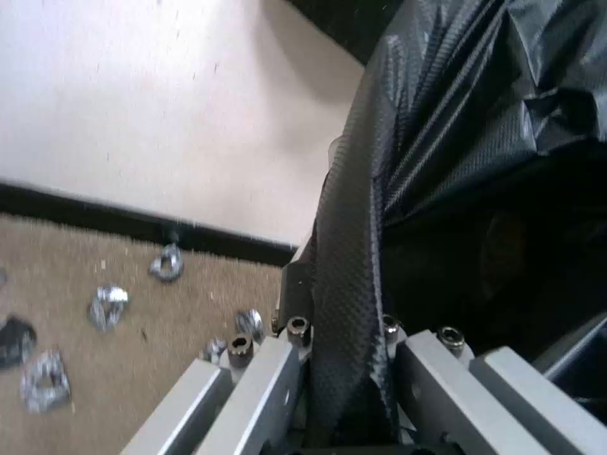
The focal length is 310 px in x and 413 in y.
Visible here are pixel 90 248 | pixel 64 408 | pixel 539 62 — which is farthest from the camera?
pixel 90 248

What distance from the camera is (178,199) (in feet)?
1.777

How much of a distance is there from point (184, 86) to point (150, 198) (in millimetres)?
179

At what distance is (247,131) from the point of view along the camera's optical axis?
19.03 inches

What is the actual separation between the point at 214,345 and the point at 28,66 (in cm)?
38.9

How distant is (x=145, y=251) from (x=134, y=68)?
0.258m

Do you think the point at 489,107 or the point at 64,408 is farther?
the point at 64,408

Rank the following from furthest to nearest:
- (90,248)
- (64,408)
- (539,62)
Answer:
(90,248)
(64,408)
(539,62)

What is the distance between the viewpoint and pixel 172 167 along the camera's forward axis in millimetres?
501

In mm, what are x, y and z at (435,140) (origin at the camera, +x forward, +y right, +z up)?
(155, 67, 34)

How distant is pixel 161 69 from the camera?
409 millimetres

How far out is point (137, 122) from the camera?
0.447 metres

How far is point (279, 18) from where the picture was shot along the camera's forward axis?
39.6cm

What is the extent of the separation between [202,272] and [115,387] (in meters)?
0.206

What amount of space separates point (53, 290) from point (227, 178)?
0.295 metres

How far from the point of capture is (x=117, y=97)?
42.2cm

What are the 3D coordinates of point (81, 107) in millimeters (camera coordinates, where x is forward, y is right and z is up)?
(421, -304, 128)

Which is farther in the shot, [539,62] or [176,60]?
[176,60]

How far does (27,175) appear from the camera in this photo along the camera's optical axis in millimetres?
465

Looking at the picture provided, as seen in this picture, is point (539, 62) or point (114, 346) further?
point (114, 346)

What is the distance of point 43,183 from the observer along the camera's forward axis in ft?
1.563

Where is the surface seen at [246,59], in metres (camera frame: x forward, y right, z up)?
(0.420, -0.076, 0.176)

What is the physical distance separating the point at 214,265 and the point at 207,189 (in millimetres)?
131
